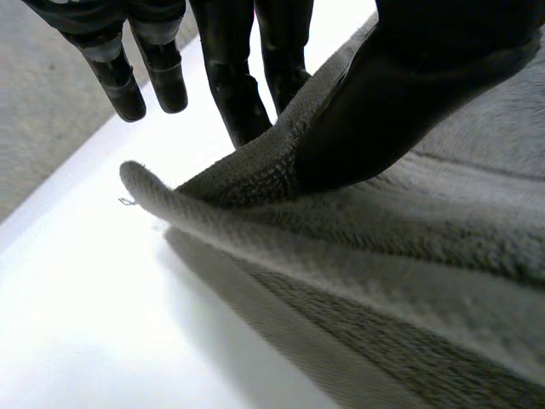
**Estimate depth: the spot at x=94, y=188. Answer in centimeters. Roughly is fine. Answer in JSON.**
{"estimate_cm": 37}

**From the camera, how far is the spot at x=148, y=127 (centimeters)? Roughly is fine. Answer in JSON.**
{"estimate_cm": 41}

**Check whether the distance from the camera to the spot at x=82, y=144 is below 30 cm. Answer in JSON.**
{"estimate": false}

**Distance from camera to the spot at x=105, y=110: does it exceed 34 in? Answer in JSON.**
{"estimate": false}

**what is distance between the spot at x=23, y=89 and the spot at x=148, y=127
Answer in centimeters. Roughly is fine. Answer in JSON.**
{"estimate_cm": 21}

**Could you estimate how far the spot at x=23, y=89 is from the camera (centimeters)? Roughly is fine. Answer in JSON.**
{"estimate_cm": 46}

